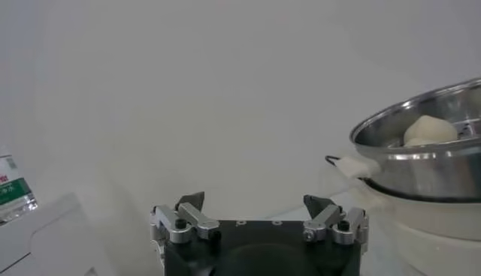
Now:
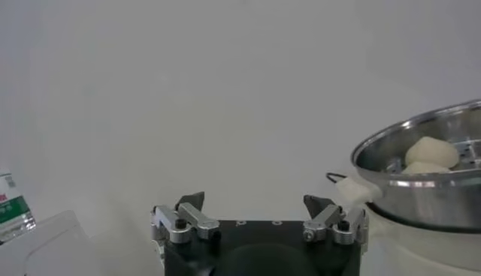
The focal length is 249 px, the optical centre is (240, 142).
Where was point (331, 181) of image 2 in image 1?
[330, 164]
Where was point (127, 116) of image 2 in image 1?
[126, 100]
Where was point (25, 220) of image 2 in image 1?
[28, 201]
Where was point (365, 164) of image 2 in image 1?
[364, 142]
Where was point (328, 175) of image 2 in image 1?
[326, 157]
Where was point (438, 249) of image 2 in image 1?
[434, 221]
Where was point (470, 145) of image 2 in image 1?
[469, 124]
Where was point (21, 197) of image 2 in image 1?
[22, 179]
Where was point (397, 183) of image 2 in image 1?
[395, 157]
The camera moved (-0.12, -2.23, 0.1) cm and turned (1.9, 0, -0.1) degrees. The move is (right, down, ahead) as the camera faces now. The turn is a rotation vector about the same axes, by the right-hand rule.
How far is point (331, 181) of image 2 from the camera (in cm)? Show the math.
Same point in image 1: (330, 164)
Lens distortion: small
Without the rotation = (330, 164) rotated by (-1.9, 0, 0.1) degrees = (330, 173)
Parallax in y = 173 - 181 = -8 px, too small to triangulate
Depth by eye ≈ 68.8 cm
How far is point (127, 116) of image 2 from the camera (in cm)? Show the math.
Same point in image 1: (126, 100)
Lens distortion: small
Without the rotation = (126, 100) rotated by (-1.9, 0, 0.1) degrees = (127, 108)
Parallax in y = 108 - 116 = -8 px, too small to triangulate
Depth by eye ≈ 69.6 cm
